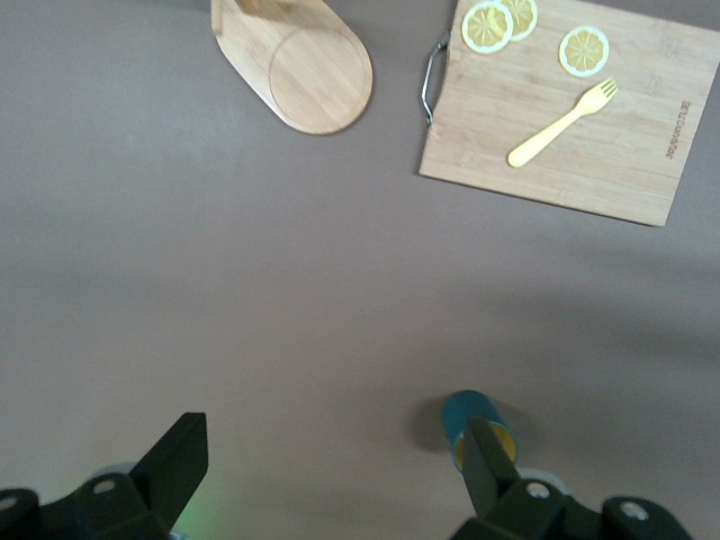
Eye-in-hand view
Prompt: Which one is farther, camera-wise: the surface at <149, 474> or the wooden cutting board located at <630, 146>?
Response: The wooden cutting board located at <630, 146>.

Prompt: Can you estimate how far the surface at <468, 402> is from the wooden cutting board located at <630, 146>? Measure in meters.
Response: 0.391 meters.

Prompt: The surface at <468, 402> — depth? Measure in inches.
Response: 23.2 inches.

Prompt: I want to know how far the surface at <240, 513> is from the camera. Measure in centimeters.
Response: 65.5 centimeters.

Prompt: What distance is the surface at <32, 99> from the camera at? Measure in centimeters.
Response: 55.4 centimeters.

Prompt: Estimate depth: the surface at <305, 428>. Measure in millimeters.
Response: 631 millimeters.

